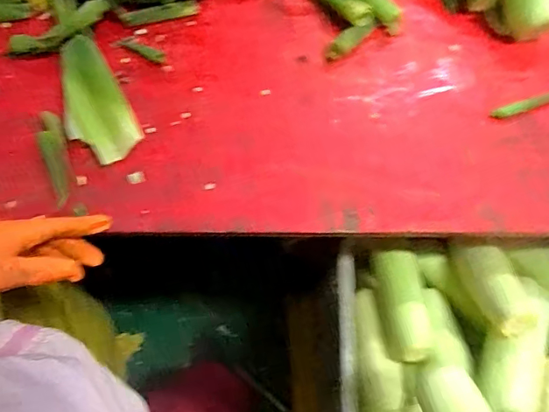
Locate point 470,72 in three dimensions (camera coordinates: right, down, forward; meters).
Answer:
(0.291, -0.199, 0.750)

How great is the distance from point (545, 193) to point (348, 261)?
0.908 feet

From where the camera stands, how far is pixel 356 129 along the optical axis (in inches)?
27.53

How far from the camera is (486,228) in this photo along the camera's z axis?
25.12 inches

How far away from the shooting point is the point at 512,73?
742 millimetres

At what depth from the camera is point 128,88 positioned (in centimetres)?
69.7

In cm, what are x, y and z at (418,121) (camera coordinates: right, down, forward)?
(20.5, -12.1, 71.4)

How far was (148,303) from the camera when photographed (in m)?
1.335

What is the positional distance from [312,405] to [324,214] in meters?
0.820

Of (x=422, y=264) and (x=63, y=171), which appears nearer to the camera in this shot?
(x=63, y=171)

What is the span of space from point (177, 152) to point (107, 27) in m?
0.220

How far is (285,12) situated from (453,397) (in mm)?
586

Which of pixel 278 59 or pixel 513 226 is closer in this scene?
pixel 513 226

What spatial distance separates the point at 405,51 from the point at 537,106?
201 millimetres

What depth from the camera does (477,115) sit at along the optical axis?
0.718 meters

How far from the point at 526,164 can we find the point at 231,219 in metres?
0.403

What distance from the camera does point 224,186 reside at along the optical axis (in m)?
0.646

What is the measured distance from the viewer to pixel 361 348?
72.4 cm

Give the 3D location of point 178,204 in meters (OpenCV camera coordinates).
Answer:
(-0.124, -0.002, 0.629)

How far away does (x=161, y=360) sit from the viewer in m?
1.328

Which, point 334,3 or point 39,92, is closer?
point 39,92
